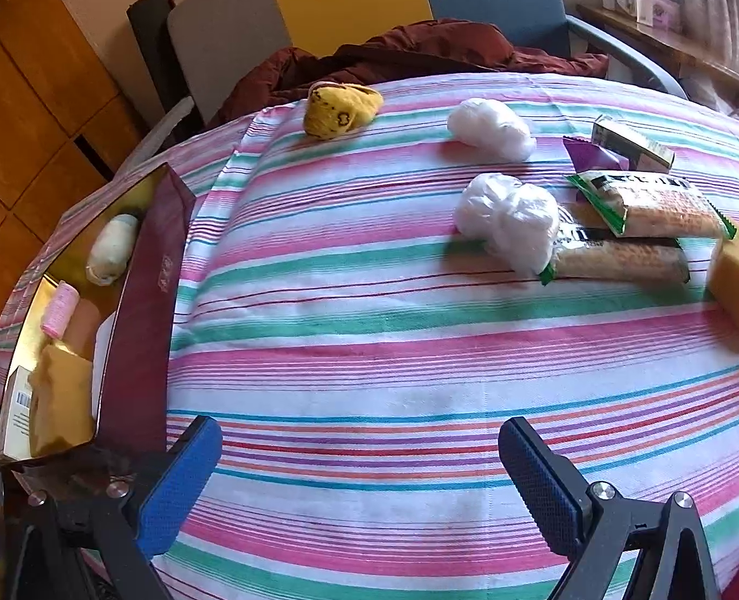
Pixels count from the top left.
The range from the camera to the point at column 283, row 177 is 275 millimetres.
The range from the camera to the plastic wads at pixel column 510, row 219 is 151 millimetres.
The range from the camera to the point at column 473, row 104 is 221 millimetres.
